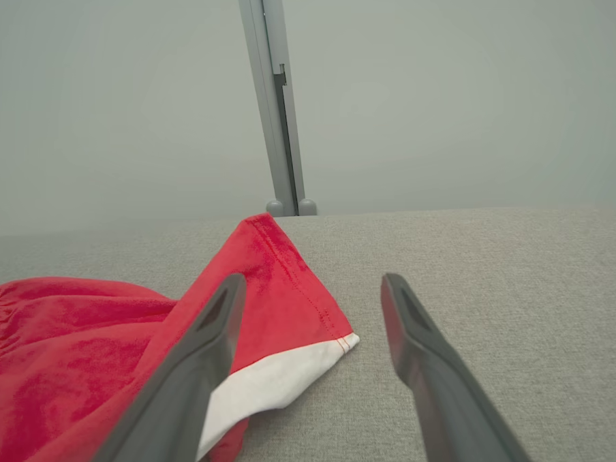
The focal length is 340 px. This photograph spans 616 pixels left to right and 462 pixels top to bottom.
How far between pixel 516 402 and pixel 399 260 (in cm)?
14.7

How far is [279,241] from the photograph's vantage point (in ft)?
0.881

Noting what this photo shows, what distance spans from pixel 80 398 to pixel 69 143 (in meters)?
0.723

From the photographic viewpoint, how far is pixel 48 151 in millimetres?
735

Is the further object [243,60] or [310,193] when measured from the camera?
[310,193]

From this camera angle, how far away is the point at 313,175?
28.26 inches

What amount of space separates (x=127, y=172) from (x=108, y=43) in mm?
249

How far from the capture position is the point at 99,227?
0.829 m

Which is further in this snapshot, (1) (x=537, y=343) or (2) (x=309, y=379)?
(1) (x=537, y=343)

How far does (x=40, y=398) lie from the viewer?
0.567ft

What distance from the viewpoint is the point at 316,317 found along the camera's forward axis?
0.735 feet

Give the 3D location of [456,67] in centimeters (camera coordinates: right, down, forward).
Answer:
(25.2, -27.8, 58.7)

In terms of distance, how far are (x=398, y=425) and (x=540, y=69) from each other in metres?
0.644

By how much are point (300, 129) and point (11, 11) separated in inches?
22.01

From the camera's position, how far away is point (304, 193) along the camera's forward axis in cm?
74.2

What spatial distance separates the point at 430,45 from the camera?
0.575 metres

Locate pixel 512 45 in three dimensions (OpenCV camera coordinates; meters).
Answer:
(0.334, -0.303, 0.559)

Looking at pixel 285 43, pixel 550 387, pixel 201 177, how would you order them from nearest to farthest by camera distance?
1. pixel 550 387
2. pixel 285 43
3. pixel 201 177

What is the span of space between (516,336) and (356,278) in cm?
12.2

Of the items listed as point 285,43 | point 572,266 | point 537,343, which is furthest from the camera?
point 285,43

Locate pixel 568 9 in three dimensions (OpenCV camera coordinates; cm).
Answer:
(40.5, -34.4, 52.6)

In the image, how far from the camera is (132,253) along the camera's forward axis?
372mm
